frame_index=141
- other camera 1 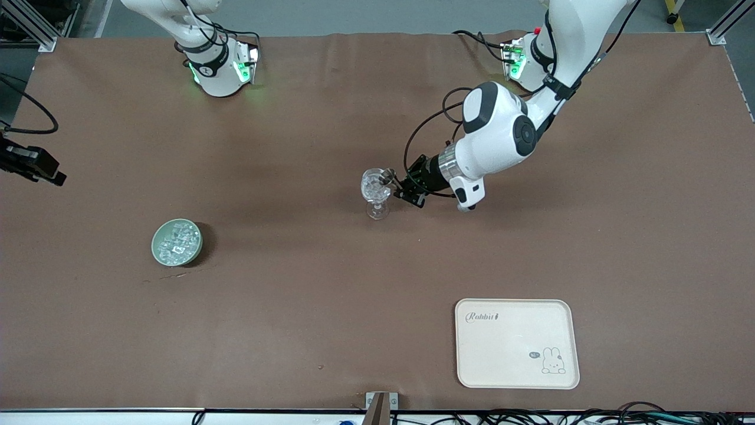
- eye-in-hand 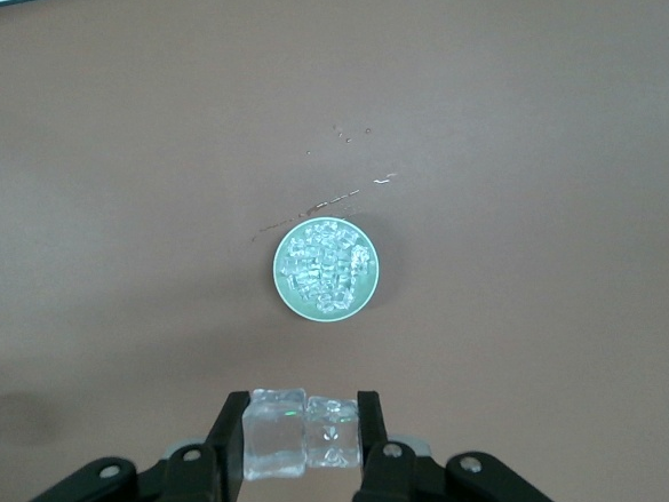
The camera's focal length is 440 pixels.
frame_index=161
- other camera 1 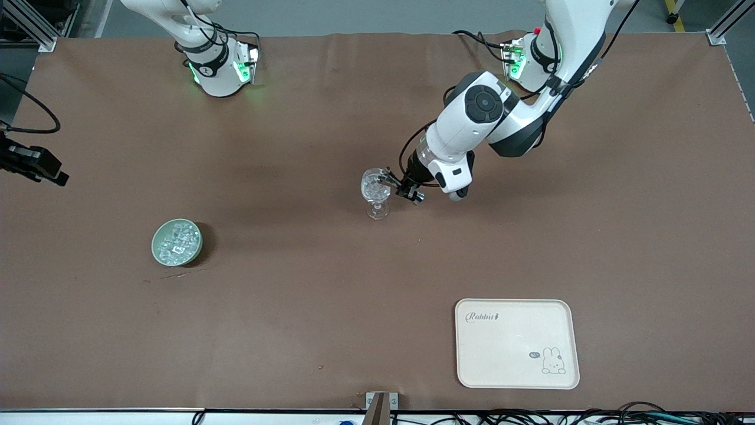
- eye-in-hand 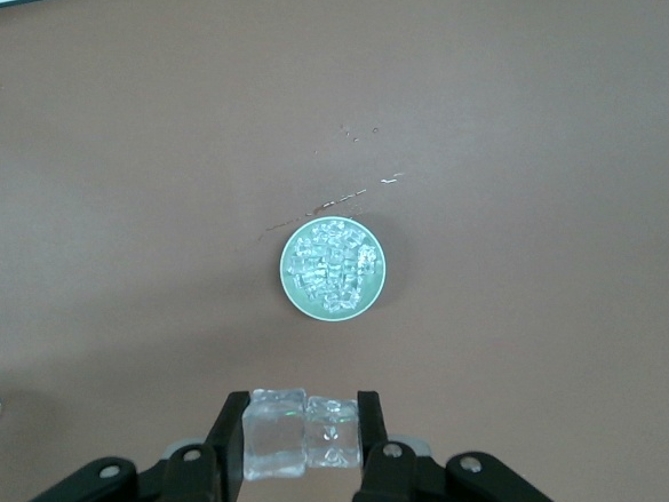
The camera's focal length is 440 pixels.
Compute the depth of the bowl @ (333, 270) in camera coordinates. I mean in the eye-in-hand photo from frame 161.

The depth is 0.589 meters.

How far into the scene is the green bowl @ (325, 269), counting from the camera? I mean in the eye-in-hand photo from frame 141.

0.589 meters from the camera.

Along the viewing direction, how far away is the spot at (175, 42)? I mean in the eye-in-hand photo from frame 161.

0.589 meters, roughly.

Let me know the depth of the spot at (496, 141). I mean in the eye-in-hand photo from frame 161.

0.599 meters from the camera.

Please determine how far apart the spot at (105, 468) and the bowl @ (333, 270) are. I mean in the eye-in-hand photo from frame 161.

Estimated: 0.486 meters.

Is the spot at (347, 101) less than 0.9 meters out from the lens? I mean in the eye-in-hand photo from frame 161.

Yes

